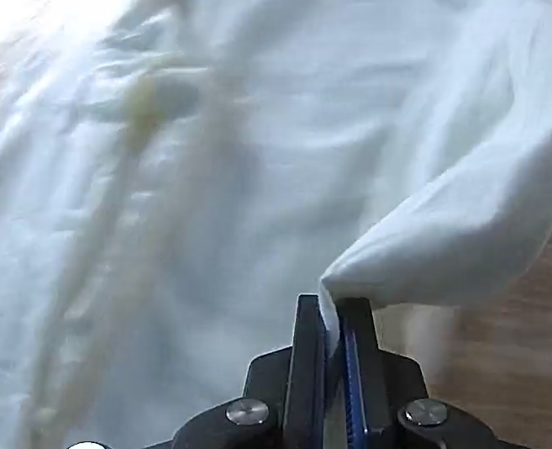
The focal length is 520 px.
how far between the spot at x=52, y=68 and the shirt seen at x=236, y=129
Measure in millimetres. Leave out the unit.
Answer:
131
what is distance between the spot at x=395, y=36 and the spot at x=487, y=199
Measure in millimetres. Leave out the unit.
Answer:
132
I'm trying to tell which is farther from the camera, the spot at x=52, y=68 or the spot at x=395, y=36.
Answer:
spot at x=52, y=68
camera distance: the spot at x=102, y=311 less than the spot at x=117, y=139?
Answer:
yes
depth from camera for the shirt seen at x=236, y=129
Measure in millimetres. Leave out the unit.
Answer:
220
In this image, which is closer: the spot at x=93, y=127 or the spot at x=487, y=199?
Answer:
spot at x=487, y=199
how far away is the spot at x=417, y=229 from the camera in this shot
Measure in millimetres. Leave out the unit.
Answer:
120
